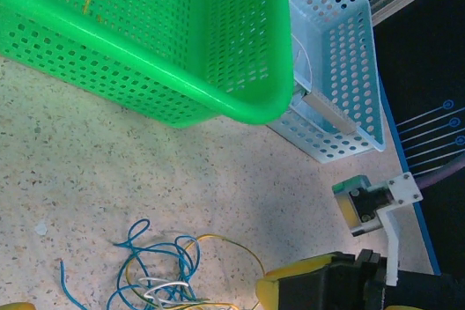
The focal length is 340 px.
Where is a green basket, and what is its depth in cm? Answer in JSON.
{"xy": [184, 56], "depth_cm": 35.1}
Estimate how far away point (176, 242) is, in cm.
27.1
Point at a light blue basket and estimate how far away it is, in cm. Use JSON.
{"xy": [331, 17], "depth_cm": 55.1}
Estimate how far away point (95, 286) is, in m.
0.24
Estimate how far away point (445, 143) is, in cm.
64.6
